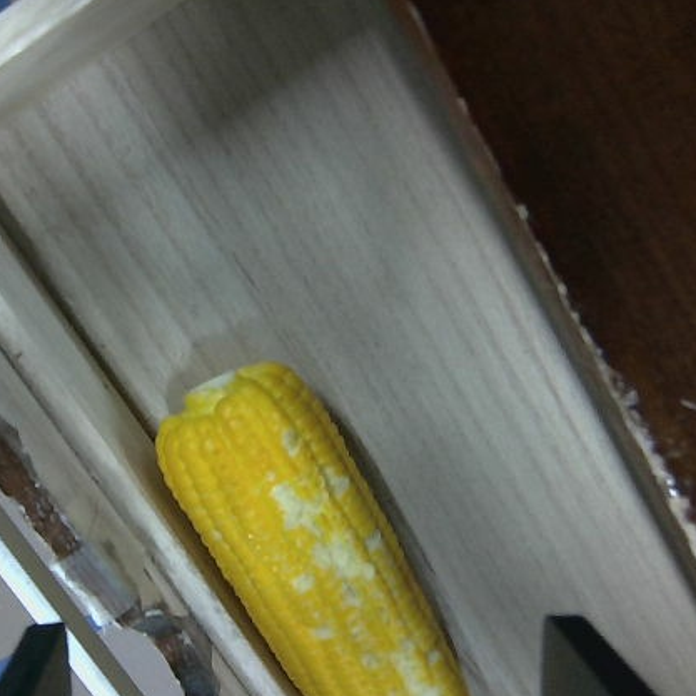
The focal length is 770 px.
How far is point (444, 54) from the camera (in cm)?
14.7
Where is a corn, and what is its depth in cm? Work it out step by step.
Location: (262, 476)
Edge pixels: (256, 623), (395, 537)
Apparent size = √((395 − 256)² + (623 − 537)²) = 163 px
Physical size ≈ 4.7 cm
Depth = focal length × physical size / apparent size = 770 × 4.7 / 163 = 22.2 cm
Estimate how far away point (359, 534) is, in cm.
21.5
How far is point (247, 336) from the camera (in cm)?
24.6
